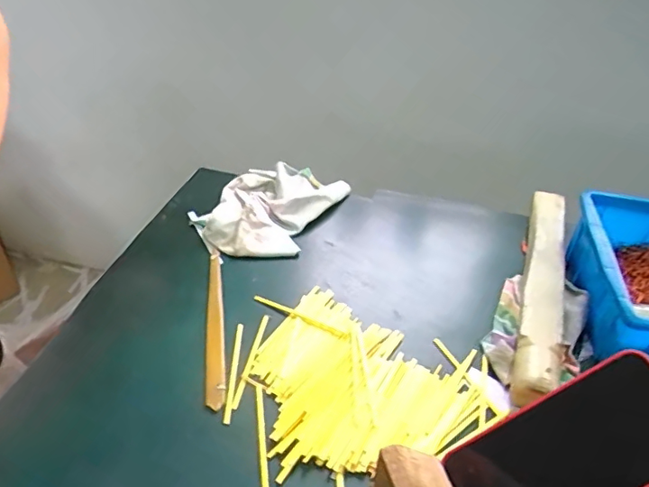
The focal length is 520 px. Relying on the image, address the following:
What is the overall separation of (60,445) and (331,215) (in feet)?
1.265

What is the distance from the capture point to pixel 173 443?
0.423 metres

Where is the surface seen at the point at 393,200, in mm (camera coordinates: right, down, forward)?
(94, -58, 713)

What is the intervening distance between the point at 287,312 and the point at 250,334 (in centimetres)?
4.4

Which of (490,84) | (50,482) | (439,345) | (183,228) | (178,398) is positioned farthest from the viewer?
(490,84)

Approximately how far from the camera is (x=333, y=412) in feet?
1.450

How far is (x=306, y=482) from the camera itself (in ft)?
1.315

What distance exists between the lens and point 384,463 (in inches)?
13.71

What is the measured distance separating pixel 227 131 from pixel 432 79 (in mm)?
885

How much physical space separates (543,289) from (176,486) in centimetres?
38.9

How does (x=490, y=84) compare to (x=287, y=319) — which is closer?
(x=287, y=319)

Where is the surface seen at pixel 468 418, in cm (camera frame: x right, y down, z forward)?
(12.3, 15.0, 44.9)

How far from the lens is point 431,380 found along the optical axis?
0.473 metres

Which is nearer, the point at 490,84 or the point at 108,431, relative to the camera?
the point at 108,431

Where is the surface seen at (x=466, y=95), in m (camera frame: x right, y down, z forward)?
(0.311, -0.325, 1.146)

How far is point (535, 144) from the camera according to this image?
113.2 centimetres

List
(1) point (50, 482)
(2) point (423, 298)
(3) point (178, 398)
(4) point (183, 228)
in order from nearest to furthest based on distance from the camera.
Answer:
(1) point (50, 482) → (3) point (178, 398) → (2) point (423, 298) → (4) point (183, 228)

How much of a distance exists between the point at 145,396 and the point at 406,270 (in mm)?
307

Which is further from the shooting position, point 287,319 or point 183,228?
point 183,228

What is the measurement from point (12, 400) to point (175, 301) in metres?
0.166

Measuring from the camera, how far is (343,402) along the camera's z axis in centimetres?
45.1

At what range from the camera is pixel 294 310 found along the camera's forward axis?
1.740 feet

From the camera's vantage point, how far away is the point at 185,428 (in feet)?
1.419
